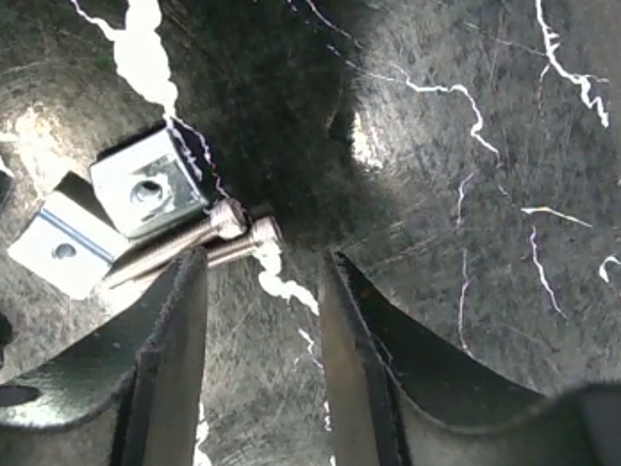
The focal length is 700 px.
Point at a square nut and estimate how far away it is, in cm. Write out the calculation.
Position in the image: (145, 183)
Edges: (106, 208), (189, 167)
Apparent span = sqrt((189 - 106)^2 + (208 - 167)^2) = 93 px
Real span ≈ 2.0 cm
Distance from the camera = focal length * real span / apparent span = 700 * 2.0 / 93 = 15.1 cm
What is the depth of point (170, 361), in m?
0.094
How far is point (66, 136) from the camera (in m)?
0.148
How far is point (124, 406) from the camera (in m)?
0.074
